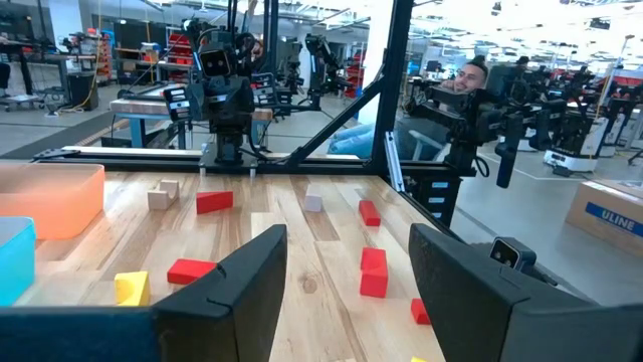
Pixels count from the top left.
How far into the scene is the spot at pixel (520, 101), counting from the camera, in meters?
Depth: 0.712 m.
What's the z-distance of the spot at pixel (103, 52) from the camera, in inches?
Maybe 154.9 in.
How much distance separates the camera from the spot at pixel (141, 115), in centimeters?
It's about 156.5 cm away.
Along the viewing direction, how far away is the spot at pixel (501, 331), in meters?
That's 0.061 m.
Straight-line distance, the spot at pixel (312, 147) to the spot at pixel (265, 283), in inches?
It comes to 27.2 in.
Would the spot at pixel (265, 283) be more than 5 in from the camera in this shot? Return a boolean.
false
